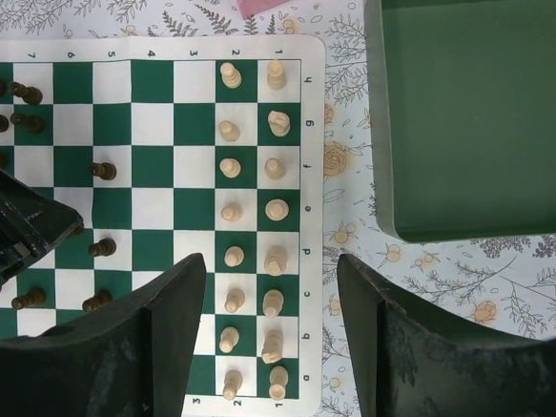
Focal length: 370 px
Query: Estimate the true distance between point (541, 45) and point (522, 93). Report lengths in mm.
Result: 43 millimeters
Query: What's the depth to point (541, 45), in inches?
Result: 12.5 inches
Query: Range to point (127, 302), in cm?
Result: 9.5 centimeters
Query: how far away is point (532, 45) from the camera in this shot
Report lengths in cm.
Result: 31.7 centimeters
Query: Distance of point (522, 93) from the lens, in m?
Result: 0.317 meters
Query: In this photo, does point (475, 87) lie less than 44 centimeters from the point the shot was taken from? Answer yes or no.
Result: yes
